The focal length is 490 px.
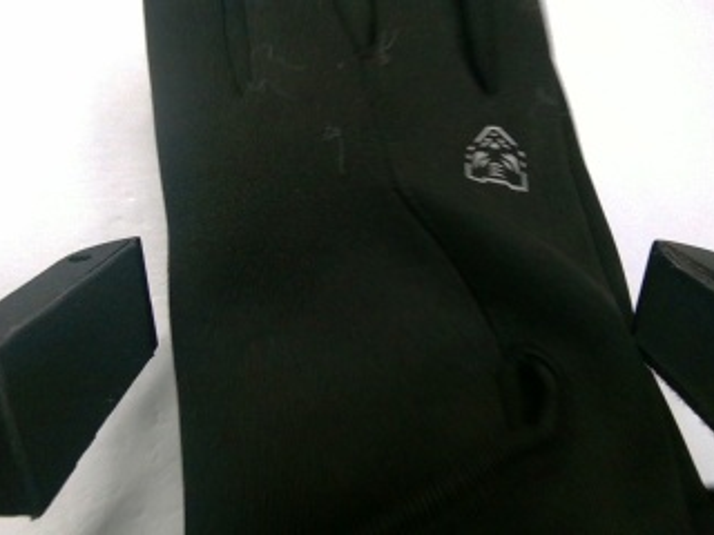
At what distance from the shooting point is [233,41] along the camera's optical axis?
12.0cm

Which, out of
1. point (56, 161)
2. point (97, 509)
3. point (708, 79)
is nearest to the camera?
point (97, 509)

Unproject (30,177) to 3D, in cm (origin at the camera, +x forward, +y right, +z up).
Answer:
(12.4, -8.4, 2.3)

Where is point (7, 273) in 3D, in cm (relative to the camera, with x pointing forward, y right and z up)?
(11.5, -8.3, -0.1)

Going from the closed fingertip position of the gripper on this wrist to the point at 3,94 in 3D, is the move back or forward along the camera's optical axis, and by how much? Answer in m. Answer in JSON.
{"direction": "forward", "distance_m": 0.024}

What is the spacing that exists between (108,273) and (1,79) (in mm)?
103

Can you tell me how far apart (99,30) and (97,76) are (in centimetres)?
1.7

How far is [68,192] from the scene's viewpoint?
124 mm

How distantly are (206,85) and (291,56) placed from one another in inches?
0.85

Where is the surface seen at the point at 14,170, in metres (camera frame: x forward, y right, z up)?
(0.124, -0.088, 0.025)

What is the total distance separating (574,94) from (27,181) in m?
0.158

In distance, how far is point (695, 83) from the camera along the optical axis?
15.8 cm

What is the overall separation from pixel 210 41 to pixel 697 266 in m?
0.114

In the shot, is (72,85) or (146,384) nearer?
(146,384)

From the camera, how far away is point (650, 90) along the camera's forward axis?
15.5 cm

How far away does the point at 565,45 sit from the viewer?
6.20 inches

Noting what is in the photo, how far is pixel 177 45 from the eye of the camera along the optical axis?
4.68 inches

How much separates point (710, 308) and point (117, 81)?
0.485 ft

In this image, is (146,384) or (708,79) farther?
(708,79)

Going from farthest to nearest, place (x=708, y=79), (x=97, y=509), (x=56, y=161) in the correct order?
(x=708, y=79) → (x=56, y=161) → (x=97, y=509)

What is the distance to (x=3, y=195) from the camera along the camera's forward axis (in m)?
0.122

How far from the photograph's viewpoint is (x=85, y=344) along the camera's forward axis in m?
0.065

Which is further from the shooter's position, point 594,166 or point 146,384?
point 594,166

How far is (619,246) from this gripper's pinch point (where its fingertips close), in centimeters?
6.9

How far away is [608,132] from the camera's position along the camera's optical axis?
0.147 meters

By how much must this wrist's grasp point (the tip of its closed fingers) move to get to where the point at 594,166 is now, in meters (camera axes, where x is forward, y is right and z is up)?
(0.035, 0.065, 0.026)

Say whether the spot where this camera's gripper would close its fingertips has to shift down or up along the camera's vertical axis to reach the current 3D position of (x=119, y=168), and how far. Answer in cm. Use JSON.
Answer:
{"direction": "up", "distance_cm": 2.2}
